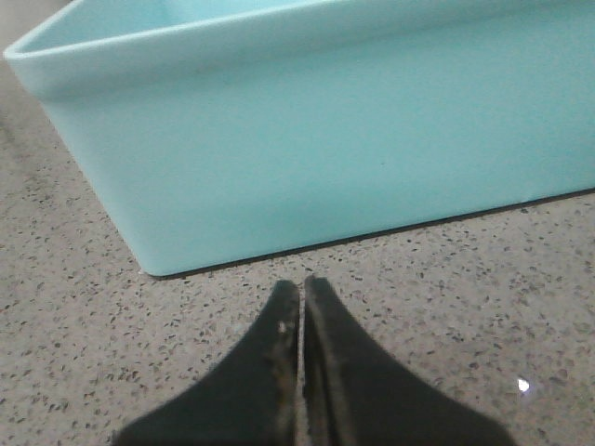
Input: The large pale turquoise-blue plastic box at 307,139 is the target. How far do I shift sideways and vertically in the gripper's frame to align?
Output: right 0.5 cm, up 3.6 cm
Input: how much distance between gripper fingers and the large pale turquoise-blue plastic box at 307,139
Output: 7.2 cm
